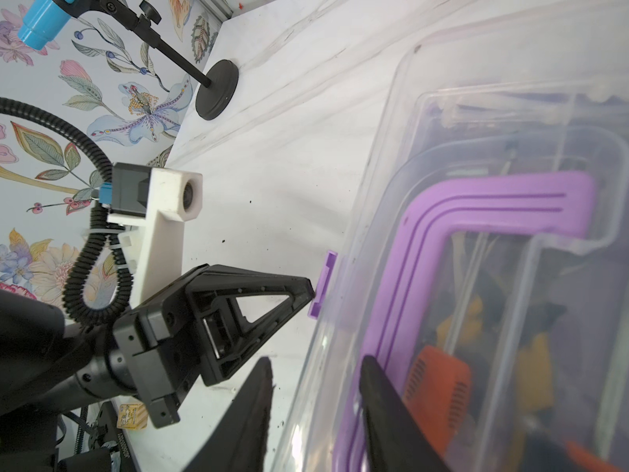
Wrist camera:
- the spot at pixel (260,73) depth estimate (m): 0.429
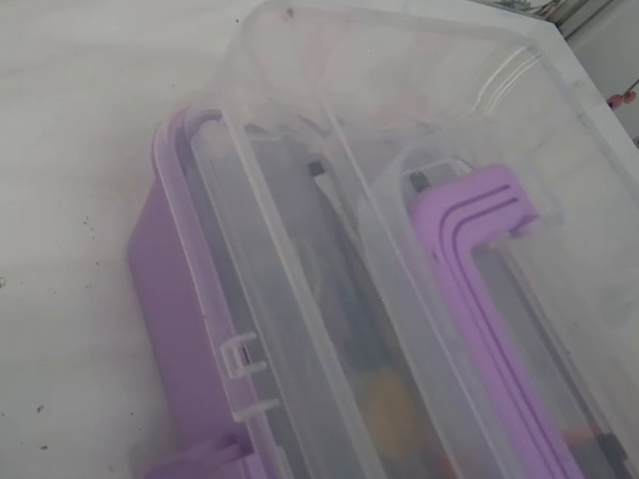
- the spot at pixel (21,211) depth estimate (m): 0.195
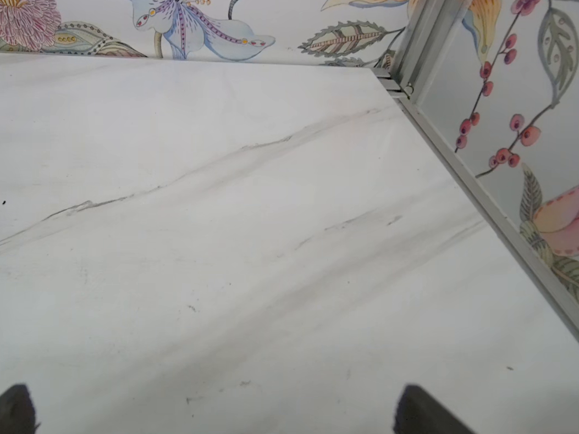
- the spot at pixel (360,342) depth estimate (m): 0.213
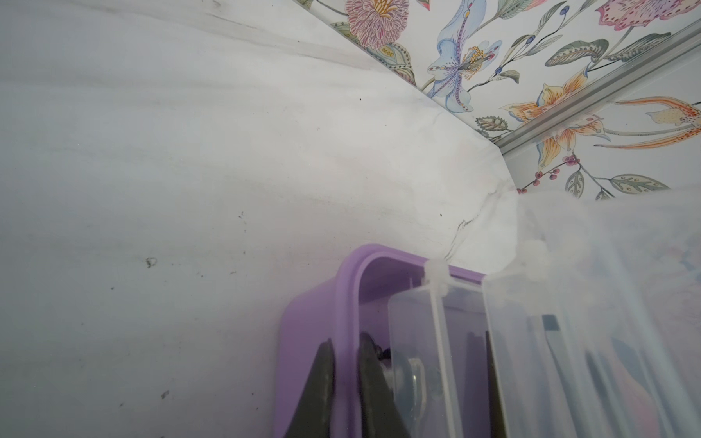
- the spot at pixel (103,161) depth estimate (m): 0.122
